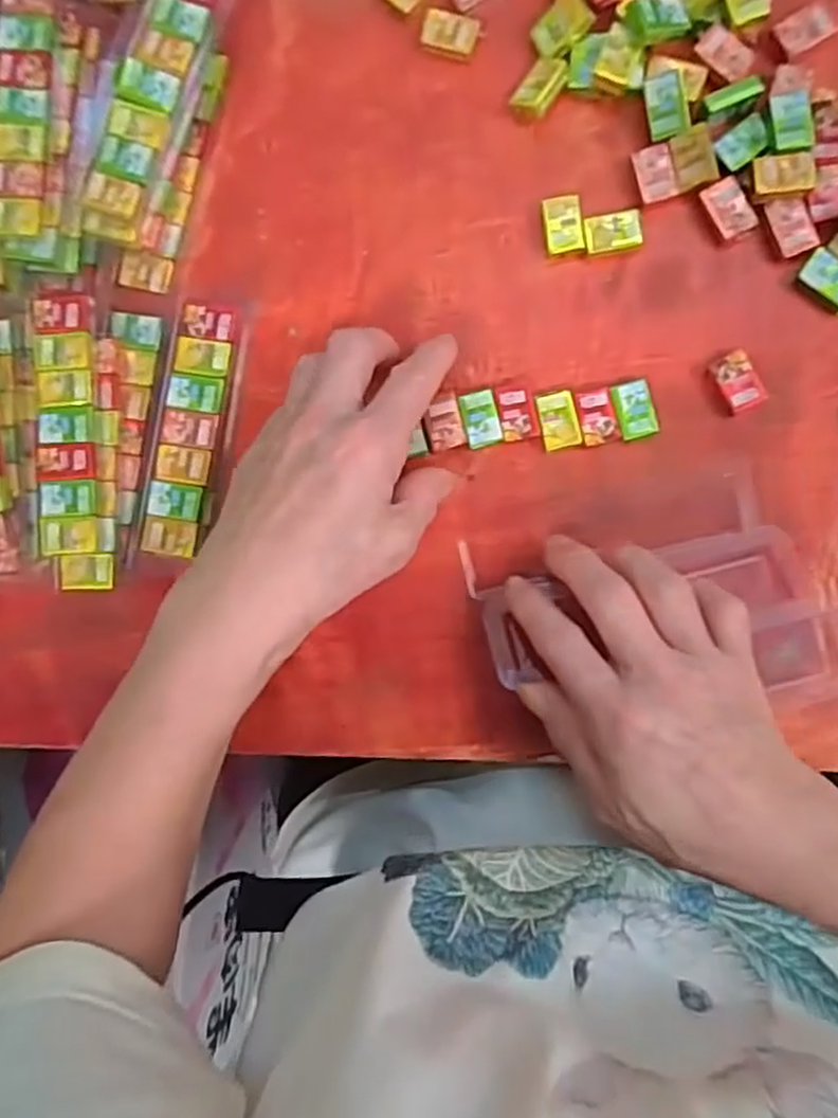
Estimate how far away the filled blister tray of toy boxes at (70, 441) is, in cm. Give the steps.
Endpoints: (72, 290), (82, 591)
Physical size ≈ 14.2 cm
Apparent size = √((82 − 72)² + (591 − 290)²) = 301 px
Focal length ≈ 750 px
Depth = focal length × physical size ÷ apparent size = 750 × 14.2 ÷ 301 = 35.4 cm
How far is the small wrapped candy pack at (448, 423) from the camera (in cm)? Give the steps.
Endpoints: (438, 396), (451, 450)
Physical size ≈ 2.6 cm
Apparent size = √((451 − 438)² + (450 − 396)²) = 56 px
Depth = focal length × physical size ÷ apparent size = 750 × 2.6 ÷ 56 = 34.8 cm
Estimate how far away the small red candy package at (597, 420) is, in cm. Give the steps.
Endpoints: (591, 388), (603, 444)
Physical size ≈ 2.6 cm
Apparent size = √((603 − 591)² + (444 − 388)²) = 57 px
Depth = focal length × physical size ÷ apparent size = 750 × 2.6 ÷ 57 = 34.2 cm
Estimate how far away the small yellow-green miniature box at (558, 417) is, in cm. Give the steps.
Endpoints: (552, 391), (565, 450)
Physical size ≈ 2.8 cm
Apparent size = √((565 − 552)² + (450 − 391)²) = 60 px
Depth = focal length × physical size ÷ apparent size = 750 × 2.8 ÷ 60 = 35.0 cm
